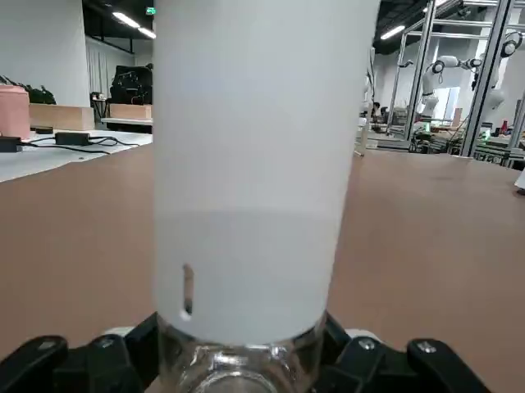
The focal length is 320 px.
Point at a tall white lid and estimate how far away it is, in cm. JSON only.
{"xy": [254, 164], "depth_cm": 8.2}
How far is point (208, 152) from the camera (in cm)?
8.2
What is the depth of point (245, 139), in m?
0.080
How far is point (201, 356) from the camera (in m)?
0.100
